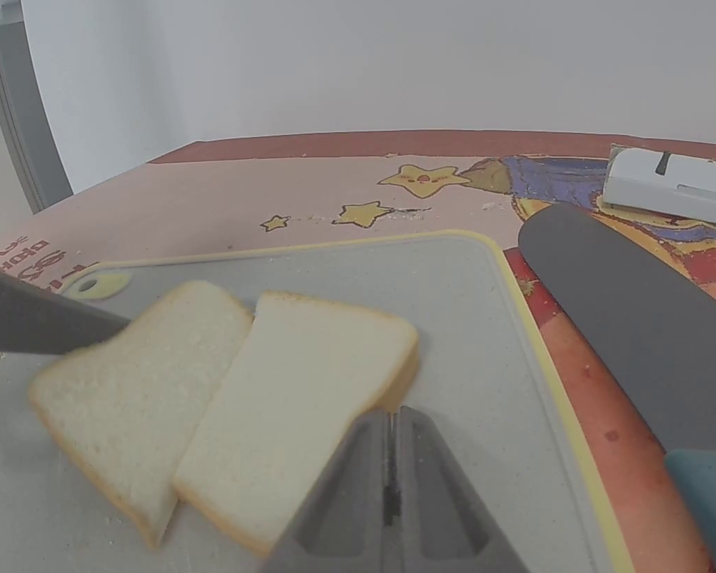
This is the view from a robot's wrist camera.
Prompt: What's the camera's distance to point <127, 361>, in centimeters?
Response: Roughly 12.0 centimeters from the viewpoint.

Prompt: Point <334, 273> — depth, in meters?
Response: Approximately 0.167 meters.

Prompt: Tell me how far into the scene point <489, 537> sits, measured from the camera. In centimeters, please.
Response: Looks like 5.5 centimeters.

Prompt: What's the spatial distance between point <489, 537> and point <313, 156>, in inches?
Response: Around 14.4 inches.

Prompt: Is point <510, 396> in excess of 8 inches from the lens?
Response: no

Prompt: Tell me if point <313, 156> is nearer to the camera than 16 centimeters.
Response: no

